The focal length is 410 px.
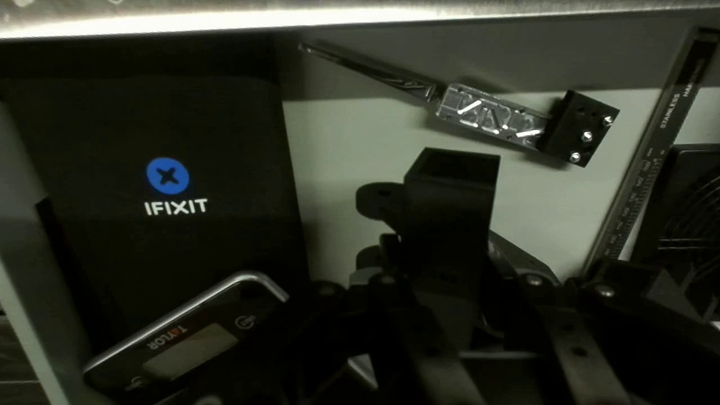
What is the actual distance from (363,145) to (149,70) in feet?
0.377

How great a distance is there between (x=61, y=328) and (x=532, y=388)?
0.274 metres

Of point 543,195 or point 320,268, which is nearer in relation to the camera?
point 543,195

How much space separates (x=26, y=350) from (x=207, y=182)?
0.483 feet

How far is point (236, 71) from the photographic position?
0.192 metres

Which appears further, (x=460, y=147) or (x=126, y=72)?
(x=460, y=147)

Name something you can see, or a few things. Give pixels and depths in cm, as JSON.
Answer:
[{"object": "steel ruler", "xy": [652, 151], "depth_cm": 24.2}, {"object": "Taylor scale", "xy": [192, 349], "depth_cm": 25.7}, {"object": "iFixit box", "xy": [169, 242], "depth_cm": 23.2}, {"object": "black block", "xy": [450, 208], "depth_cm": 14.7}]

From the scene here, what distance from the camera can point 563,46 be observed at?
21.9cm

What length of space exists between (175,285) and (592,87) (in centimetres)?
26.5

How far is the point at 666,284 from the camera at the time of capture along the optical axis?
23.4cm

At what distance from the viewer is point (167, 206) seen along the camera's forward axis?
0.222m

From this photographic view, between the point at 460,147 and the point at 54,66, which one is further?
the point at 460,147

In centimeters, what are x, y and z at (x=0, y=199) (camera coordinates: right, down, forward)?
(-18.5, -0.3, 21.2)

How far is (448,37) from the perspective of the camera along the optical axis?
8.52 inches

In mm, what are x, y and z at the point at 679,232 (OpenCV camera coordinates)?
(200, 17, 260)

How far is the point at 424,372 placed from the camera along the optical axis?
80mm

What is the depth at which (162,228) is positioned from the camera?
0.228m

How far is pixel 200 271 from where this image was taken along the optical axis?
0.799 feet
